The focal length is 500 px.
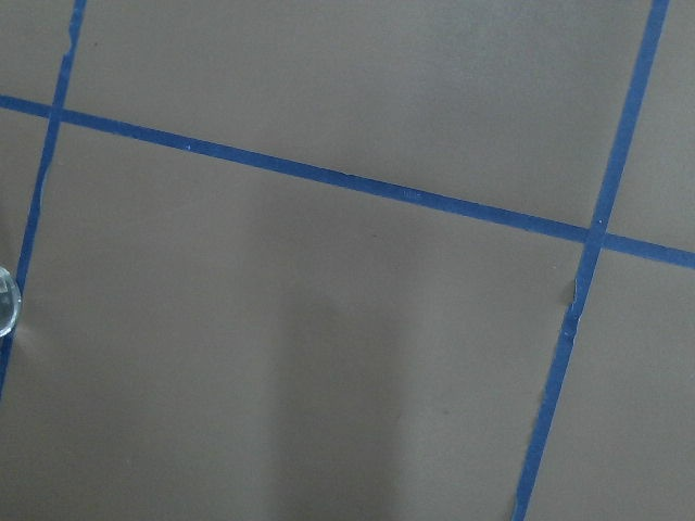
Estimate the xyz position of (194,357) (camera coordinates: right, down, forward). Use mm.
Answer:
(-114, 73, 372)

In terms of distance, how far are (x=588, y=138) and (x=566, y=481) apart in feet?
0.75

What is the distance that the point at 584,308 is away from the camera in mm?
331

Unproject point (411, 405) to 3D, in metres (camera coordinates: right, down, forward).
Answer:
(0.043, 0.102, 0.350)

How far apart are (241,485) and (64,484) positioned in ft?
0.48

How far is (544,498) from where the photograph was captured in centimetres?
33.8

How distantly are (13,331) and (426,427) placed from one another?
0.33 metres

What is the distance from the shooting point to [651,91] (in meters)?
0.32

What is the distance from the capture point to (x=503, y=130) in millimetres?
336

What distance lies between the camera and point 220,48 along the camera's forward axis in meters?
0.36

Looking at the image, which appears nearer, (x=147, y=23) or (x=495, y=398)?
(x=495, y=398)

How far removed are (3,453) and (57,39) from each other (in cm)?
32.8

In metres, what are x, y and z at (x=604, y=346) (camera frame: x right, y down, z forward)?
(0.168, 0.058, 0.330)

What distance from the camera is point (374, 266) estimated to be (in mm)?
351

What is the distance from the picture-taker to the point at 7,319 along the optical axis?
1.257 ft

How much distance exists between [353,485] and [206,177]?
246 mm

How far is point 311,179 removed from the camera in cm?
35.6

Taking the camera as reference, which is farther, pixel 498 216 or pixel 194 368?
pixel 194 368

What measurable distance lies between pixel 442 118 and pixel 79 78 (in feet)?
0.90

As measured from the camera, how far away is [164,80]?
37.1 cm

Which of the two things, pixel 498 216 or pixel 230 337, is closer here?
pixel 498 216
